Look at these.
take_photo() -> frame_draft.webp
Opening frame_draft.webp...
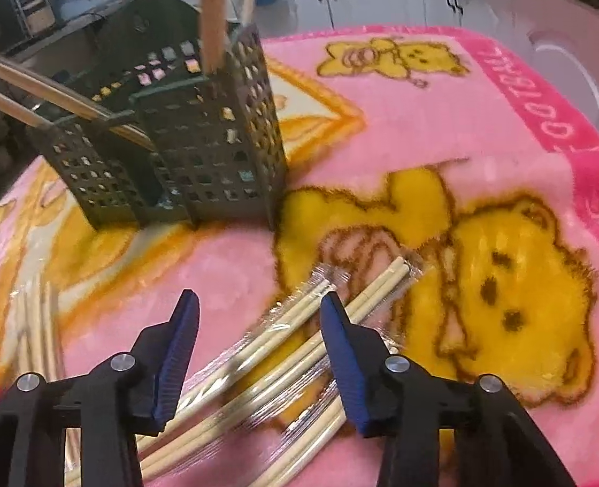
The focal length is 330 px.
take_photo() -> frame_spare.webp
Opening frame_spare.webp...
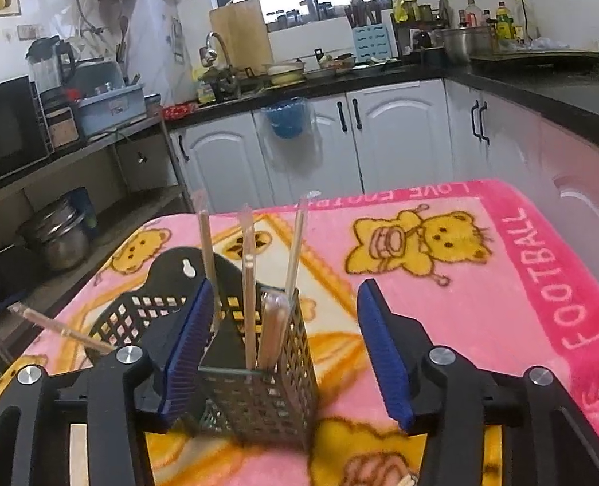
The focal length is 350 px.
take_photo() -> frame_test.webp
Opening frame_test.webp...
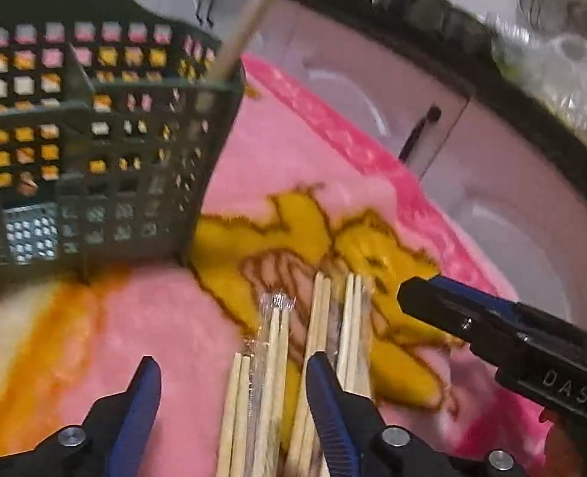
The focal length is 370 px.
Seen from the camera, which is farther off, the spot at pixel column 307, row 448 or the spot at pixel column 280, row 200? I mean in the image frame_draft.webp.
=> the spot at pixel column 280, row 200
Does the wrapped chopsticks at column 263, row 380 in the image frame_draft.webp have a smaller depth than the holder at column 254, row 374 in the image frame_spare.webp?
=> yes
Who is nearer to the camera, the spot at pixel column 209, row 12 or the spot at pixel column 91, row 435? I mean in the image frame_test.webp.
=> the spot at pixel column 91, row 435
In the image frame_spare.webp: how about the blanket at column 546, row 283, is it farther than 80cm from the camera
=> no
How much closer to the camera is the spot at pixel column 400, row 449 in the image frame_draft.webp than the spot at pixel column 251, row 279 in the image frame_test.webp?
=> 16.4cm
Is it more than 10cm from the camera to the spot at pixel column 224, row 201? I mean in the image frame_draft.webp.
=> yes
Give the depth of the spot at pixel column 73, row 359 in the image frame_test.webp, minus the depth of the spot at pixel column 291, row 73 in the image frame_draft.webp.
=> -26.5cm
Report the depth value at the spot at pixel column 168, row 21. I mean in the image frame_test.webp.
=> ~16.9cm
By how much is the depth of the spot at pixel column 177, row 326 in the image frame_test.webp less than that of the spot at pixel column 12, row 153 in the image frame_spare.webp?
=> 52.8cm
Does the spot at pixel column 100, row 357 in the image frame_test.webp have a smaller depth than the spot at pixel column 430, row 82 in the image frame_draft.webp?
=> yes
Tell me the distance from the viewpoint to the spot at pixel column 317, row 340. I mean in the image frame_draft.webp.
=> ~15.7cm
